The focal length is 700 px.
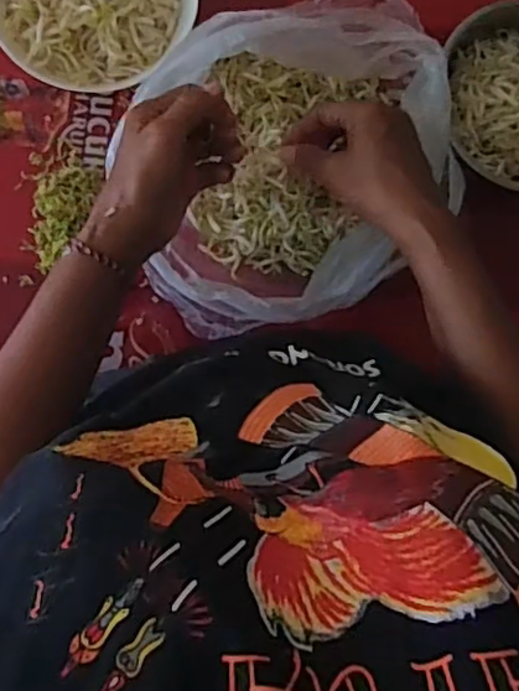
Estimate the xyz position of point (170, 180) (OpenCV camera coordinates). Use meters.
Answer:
(-0.051, -0.096, 0.389)

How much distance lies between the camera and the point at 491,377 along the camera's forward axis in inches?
14.71

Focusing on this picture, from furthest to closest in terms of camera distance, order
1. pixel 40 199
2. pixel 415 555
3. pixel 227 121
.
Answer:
1. pixel 40 199
2. pixel 227 121
3. pixel 415 555

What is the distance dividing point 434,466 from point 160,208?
0.21m

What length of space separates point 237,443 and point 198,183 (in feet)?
0.60

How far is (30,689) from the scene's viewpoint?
222mm

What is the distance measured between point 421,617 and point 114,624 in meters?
0.10

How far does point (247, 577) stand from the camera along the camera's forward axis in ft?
0.81

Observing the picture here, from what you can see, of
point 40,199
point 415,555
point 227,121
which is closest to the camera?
point 415,555

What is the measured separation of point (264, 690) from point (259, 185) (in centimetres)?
33.8

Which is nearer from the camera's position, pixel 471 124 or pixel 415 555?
pixel 415 555

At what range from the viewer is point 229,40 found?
15.92 inches

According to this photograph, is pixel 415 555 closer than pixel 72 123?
Yes

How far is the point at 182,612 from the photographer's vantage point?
0.765 feet

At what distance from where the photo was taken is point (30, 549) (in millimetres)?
256

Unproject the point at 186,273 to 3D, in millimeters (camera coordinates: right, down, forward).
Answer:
(-50, -52, 477)

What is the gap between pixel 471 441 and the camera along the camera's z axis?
0.30m

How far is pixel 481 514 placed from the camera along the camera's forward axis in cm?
26.4

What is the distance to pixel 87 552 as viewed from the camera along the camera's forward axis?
248 mm

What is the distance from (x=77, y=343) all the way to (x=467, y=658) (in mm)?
237

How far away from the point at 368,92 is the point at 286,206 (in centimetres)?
12.2

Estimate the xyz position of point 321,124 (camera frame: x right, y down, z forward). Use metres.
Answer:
(0.040, -0.142, 0.430)
